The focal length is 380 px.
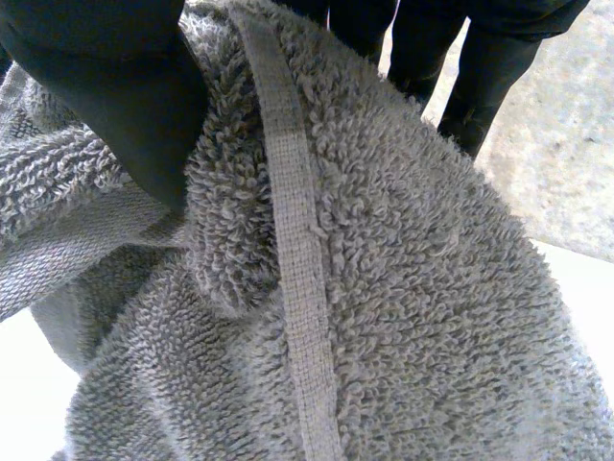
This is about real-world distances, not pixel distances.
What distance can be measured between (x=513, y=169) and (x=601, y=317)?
0.294 m

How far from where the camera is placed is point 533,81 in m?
0.567

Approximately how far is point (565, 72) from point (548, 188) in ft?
0.557

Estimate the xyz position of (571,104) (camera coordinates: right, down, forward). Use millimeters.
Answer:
(390, -179, 545)

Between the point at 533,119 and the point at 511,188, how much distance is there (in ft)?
0.365

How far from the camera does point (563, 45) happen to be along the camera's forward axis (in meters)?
0.534

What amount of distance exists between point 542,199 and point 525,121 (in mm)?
126

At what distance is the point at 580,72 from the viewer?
0.530 metres

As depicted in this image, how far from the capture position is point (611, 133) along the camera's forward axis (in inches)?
20.63

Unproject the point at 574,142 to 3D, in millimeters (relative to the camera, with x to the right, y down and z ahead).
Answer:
(400, -125, 553)

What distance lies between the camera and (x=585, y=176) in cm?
55.4

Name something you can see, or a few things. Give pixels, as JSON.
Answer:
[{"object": "towel", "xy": [317, 289]}]

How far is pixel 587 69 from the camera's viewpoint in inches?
20.64

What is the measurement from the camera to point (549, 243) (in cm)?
60.2

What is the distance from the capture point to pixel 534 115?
1.891 ft
